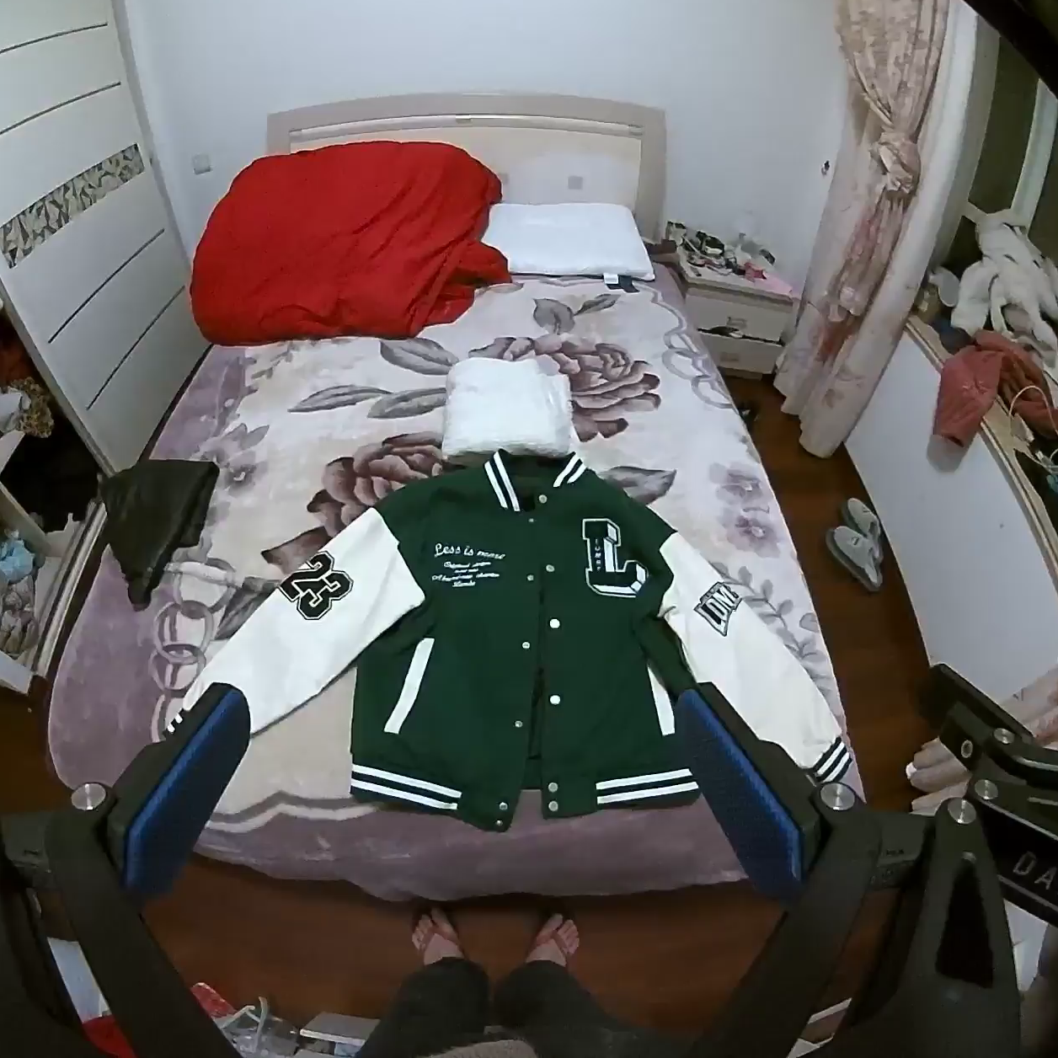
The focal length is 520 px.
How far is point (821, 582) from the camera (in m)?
1.261
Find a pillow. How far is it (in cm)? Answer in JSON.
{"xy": [570, 237], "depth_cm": 138.1}
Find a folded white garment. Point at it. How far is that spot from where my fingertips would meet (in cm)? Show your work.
Where the fingertips would meet: pixel (457, 673), depth ≈ 13.1 cm
Folded white garment: pixel (511, 409), depth ≈ 91.6 cm
Forward = object depth - fingertip depth = 91.6 - 13.1 = 78.5 cm
Right of the fingertips ≈ 9.6 cm
Down from the fingertips ≈ -26.6 cm
Total distance = √(forward² + right² + down²) = √(78.5² + 9.6² + (-26.6)²) = 83.4 cm
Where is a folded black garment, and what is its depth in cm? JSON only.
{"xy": [162, 510], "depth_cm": 88.3}
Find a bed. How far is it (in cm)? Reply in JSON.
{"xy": [254, 823], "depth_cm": 60.1}
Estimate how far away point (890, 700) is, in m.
1.031
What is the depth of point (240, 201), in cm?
122.7
